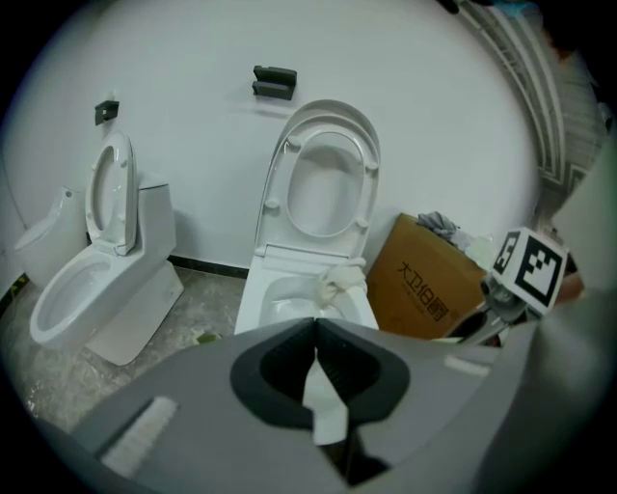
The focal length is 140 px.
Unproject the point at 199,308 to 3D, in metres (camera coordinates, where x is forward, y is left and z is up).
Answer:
(0.626, 0.599, -0.331)

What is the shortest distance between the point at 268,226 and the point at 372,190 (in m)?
0.360

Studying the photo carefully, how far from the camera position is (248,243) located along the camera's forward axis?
0.775 m

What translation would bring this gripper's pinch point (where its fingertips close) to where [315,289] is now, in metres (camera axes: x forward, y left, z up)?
(0.326, -0.004, -0.081)

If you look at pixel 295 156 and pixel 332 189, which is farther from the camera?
pixel 332 189

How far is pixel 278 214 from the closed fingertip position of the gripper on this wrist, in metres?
0.376

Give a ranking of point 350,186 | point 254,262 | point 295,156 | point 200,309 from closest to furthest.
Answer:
1. point 295,156
2. point 254,262
3. point 350,186
4. point 200,309

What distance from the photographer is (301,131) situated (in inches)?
13.74

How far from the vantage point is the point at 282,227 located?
1.492 feet

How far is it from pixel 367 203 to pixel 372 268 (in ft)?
2.039

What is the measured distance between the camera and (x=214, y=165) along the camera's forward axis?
56.0cm

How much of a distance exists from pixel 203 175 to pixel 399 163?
39.22 inches

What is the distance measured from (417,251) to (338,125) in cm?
63.1

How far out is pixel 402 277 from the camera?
681 millimetres

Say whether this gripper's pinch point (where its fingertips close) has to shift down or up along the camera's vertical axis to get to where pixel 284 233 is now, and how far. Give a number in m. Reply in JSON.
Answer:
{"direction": "up", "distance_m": 0.096}

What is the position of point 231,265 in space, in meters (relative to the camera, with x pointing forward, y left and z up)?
(0.835, 0.498, -0.122)

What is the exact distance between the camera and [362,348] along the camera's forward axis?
0.061 meters

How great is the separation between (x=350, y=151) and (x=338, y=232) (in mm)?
284

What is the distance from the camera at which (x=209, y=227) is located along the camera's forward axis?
2.302 ft

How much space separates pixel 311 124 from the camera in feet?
1.137

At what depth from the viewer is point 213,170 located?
56.9 centimetres

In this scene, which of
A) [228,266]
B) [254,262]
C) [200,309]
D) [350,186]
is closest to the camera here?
[254,262]

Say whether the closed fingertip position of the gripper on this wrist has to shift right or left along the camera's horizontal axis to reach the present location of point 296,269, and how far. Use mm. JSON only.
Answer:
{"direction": "left", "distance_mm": 57}

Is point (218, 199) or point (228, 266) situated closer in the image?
point (218, 199)

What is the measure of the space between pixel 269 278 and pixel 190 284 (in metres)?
0.707

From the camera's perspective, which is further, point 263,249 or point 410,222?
point 410,222

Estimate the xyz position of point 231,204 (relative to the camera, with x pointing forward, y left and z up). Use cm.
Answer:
(66.0, 40.0, 21.1)
